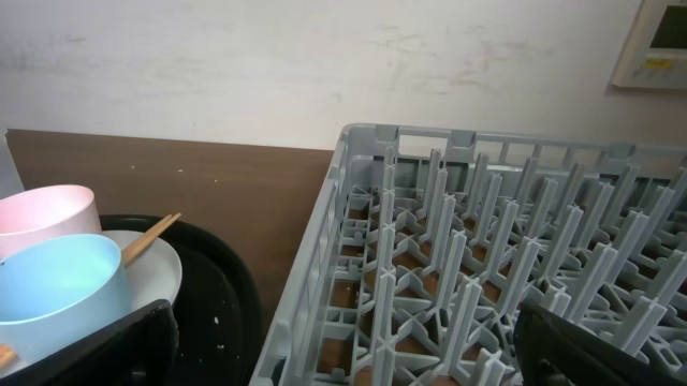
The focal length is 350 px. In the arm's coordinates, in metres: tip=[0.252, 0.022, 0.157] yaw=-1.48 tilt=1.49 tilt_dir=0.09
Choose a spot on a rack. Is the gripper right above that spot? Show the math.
Rack: at (451, 247)
Where the gripper would land: below the picture
Gap right in the picture ≈ 0.085 m
Gap up in the picture ≈ 0.146 m
Picture right, in the arm's axes = (cos(yaw), sin(yaw)) = (cos(-1.48), sin(-1.48)) = (0.091, -0.996)
Picture up, in the arm's axes = (-sin(yaw), cos(yaw)) = (0.996, 0.091)
Move = gap right · picture right + gap up · picture up = 0.085 · (0.091, -0.996) + 0.146 · (0.996, 0.091) = (0.153, -0.071) m
New position = tip + move = (0.252, 0.022) + (0.153, -0.071) = (0.405, -0.049) m
Distance to move = √(0.153² + (-0.071)²) = 0.169 m
Lined up (within 0.02 m)? 0.169 ≥ 0.02, so no
